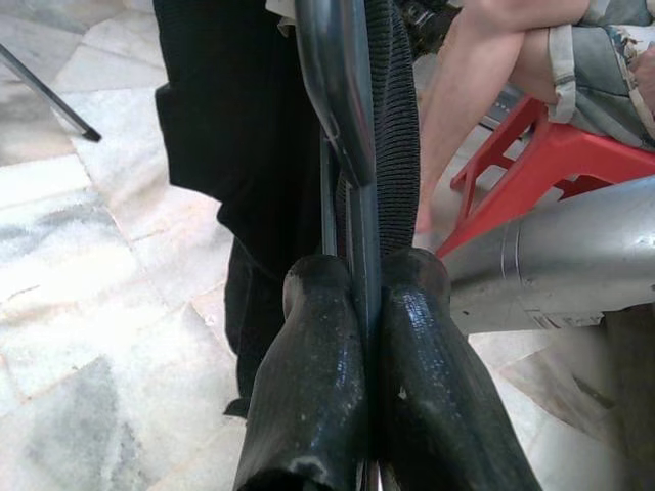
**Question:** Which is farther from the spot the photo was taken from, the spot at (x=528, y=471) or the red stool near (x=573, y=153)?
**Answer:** the red stool near (x=573, y=153)

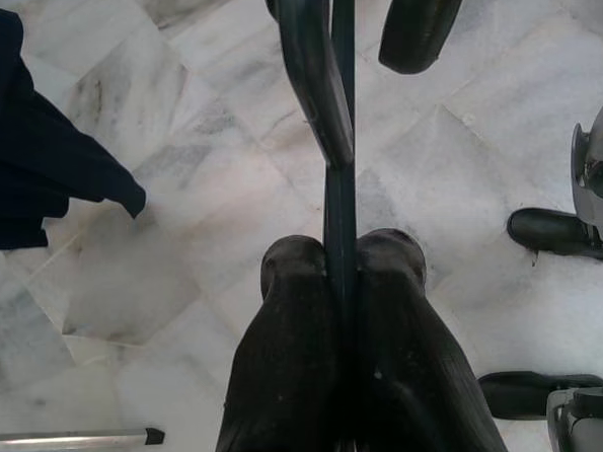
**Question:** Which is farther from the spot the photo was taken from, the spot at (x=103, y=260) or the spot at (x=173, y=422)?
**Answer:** the spot at (x=103, y=260)

